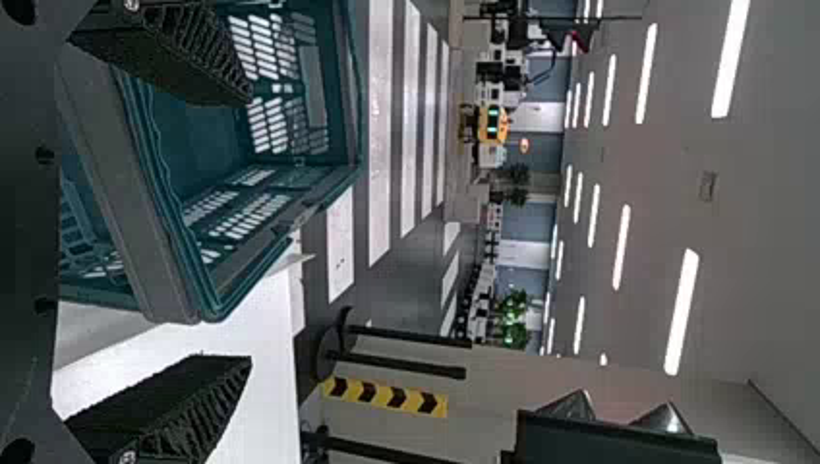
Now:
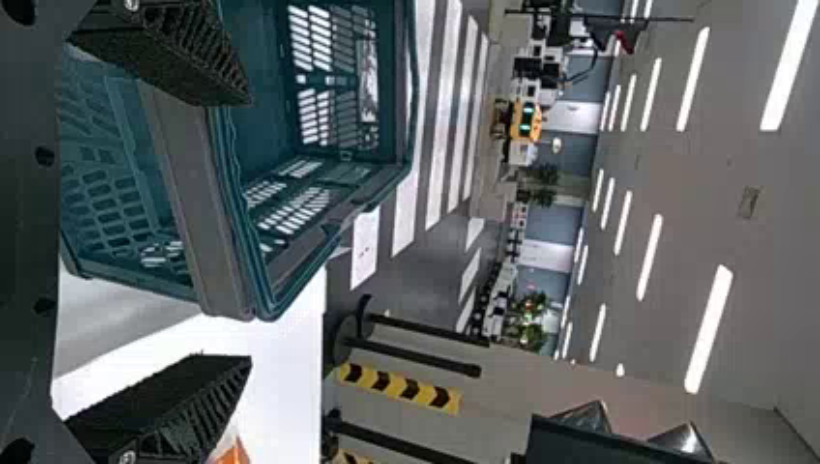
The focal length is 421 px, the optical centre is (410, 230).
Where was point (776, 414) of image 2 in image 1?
[750, 387]
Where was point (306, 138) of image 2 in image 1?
[258, 147]
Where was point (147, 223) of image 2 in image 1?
[81, 234]
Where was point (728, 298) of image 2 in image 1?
[696, 281]
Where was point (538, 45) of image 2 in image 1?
[498, 49]
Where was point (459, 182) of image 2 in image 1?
[431, 188]
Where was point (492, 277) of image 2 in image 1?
[472, 279]
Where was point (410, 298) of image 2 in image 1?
[391, 307]
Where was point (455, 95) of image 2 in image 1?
[420, 101]
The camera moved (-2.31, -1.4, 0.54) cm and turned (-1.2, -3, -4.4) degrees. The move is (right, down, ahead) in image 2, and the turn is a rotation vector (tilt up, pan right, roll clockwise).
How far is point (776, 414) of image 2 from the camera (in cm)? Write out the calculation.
Same point in image 1: (750, 387)
Lens distortion: small
Without the rotation = (750, 387) rotated by (1.2, 3, 4.4) degrees = (771, 411)
Disparity in x = 771 - 776 = -5 px, too small to triangulate
Estimated depth ~ 256.5 cm
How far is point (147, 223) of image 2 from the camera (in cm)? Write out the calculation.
Same point in image 1: (81, 234)
Lens distortion: small
Without the rotation = (81, 234) rotated by (1.2, 3, 4.4) degrees = (116, 202)
Disparity in x = 116 - 147 = -31 px
Pixels from centre = 116 - 410 = -294 px
Depth = (focal length * move right - pixels from centre * move ahead) / disparity = (421 * (-2.31) - (-294) * 0.54) / (-31) = (-972.51 - (-158.76)) / (-31) = -813.75 / (-31) = 26.2 cm
